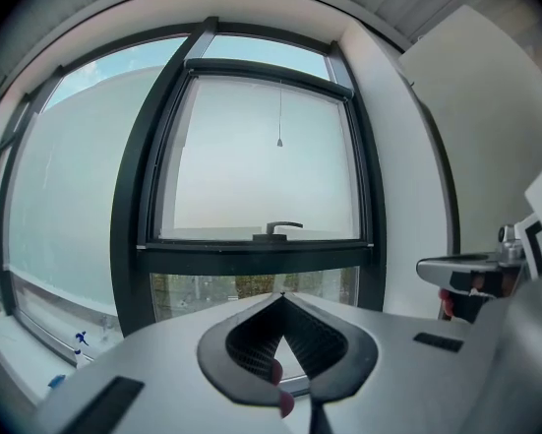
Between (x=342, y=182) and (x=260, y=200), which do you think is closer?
(x=260, y=200)

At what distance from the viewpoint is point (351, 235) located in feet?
1.98

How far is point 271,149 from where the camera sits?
1.913 ft

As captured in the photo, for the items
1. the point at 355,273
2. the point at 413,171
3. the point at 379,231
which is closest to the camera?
the point at 413,171

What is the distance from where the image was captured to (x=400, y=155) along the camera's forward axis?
1.444 ft

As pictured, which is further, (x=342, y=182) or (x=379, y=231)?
(x=342, y=182)

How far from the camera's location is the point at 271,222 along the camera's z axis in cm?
51.0

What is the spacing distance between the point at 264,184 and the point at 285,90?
1.808 ft

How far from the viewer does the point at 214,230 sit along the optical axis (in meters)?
0.50

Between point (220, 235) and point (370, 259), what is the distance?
607 mm

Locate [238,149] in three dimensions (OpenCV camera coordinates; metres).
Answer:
(-0.129, -0.266, 0.554)

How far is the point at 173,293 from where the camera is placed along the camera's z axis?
454mm

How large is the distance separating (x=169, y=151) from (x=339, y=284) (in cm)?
89.8

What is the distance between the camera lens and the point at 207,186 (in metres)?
0.51

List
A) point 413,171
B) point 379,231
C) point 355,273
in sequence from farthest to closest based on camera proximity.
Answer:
point 355,273 > point 379,231 > point 413,171

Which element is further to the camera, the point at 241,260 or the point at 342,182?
the point at 342,182

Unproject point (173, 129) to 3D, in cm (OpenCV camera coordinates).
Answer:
(-37.1, -33.3, 47.1)

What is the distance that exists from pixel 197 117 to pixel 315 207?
62.1cm

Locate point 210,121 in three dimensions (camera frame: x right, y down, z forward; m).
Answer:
(-0.255, -0.395, 0.541)

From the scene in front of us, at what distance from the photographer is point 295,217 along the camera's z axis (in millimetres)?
568

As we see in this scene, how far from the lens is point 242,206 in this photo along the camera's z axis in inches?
20.92

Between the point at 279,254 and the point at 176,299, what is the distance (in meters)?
0.42

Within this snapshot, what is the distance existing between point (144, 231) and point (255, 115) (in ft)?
2.02
